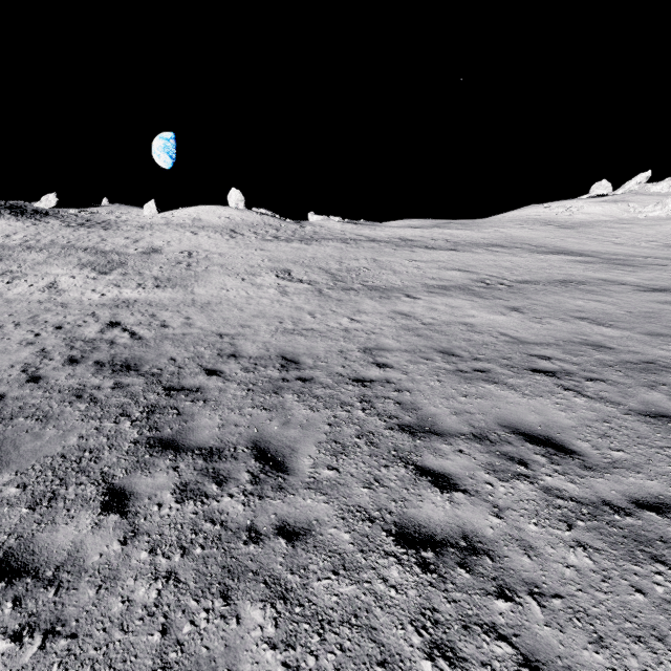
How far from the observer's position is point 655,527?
3588mm

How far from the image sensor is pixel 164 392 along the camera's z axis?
7105 mm

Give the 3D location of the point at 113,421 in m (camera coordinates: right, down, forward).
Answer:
(-3.96, 1.54, 5.99)

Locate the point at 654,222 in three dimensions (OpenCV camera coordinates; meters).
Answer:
(41.18, -14.54, 43.28)

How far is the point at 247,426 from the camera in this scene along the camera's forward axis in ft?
18.9

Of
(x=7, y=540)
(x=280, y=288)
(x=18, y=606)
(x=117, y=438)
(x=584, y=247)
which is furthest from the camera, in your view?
(x=584, y=247)

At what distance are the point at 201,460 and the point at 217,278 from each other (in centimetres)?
1641

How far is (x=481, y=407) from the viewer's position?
243 inches

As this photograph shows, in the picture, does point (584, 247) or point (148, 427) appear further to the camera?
point (584, 247)

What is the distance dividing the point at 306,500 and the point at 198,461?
1820mm

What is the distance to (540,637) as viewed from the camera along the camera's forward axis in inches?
104

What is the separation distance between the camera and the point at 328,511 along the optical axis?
3939 mm

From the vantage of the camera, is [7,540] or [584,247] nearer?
[7,540]

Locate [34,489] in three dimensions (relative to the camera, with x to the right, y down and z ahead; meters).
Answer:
(-3.95, 2.01, 4.39)

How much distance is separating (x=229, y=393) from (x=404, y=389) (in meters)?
3.66

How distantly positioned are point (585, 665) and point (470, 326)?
9.60 meters

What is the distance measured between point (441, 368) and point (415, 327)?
3.55m

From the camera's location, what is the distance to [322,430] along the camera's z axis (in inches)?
220

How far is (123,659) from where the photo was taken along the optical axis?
259 centimetres

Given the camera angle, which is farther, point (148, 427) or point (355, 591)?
point (148, 427)

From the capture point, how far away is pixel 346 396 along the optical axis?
674 cm

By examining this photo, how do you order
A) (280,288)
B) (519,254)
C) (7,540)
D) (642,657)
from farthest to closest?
1. (519,254)
2. (280,288)
3. (7,540)
4. (642,657)

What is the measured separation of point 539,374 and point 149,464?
7777 millimetres
